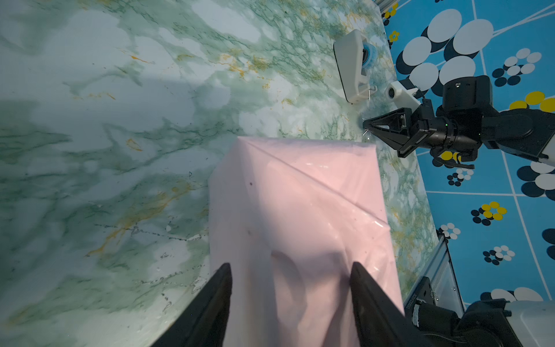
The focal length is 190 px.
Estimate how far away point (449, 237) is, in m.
0.585
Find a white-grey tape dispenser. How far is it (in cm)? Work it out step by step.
Pixel: (351, 65)
Endpoints: (339, 70), (373, 61)
Span in pixels = sqrt((373 - 339)**2 + (70 - 61)**2) = 35 px
Physical span ~ 6.3 cm
Depth = focal length * physical span / span in pixels = 190 * 6.3 / 35 = 34.2 cm
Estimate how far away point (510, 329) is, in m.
0.264
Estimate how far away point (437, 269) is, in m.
0.506
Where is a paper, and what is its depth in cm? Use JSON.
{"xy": [300, 195], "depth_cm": 8.3}
